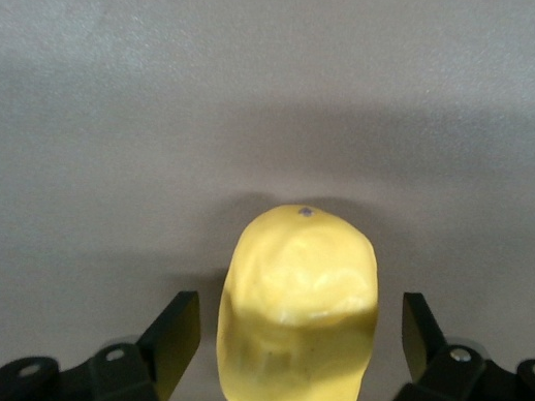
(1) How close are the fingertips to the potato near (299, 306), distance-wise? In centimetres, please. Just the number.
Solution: 4.4
